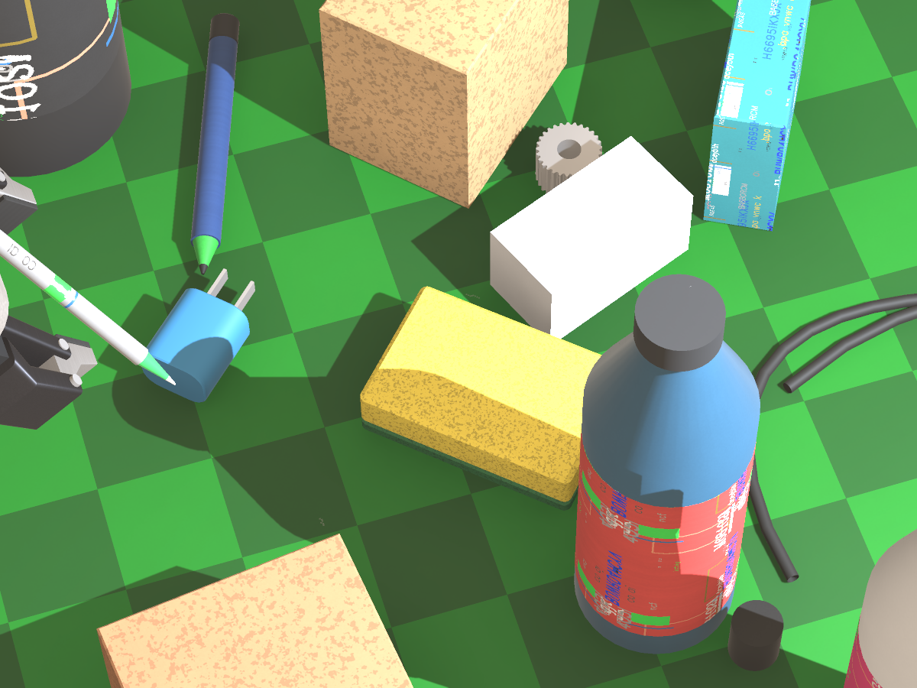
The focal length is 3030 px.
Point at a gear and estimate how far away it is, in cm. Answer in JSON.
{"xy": [564, 154], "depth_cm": 125.8}
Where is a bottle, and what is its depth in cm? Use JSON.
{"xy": [665, 472], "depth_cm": 103.0}
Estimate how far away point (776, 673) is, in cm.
114.1
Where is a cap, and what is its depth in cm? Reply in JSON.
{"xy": [755, 635], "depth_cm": 112.6}
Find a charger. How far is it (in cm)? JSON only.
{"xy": [199, 340], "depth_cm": 119.4}
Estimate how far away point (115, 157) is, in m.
1.269
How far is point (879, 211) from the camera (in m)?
1.251
